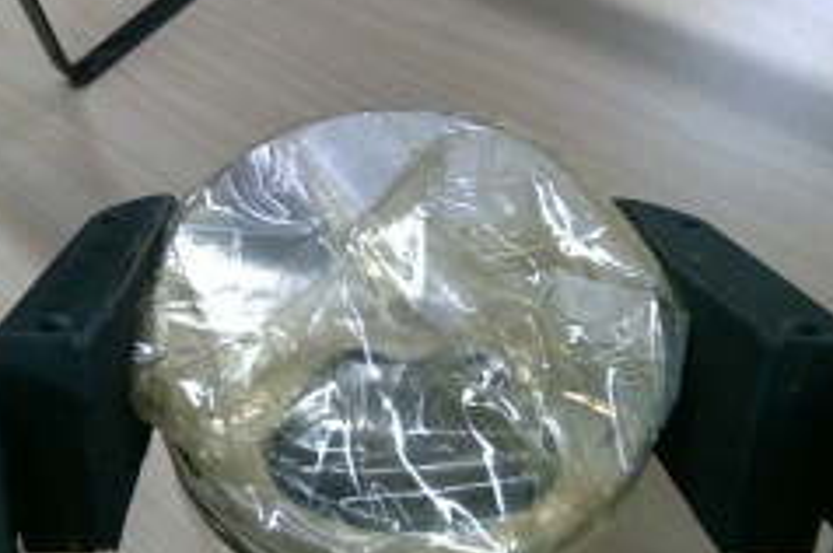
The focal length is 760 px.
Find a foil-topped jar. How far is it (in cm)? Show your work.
Position in the image: (411, 341)
Endpoints: (227, 167), (576, 545)
Apparent size = sqrt((576 - 227)^2 + (545 - 167)^2) = 514 px
Actual size: about 5.3 cm
Distance = focal length * actual size / apparent size = 760 * 5.3 / 514 = 7.8 cm
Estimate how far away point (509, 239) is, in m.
0.079
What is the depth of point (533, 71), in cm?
29.3
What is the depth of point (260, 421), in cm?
7.3
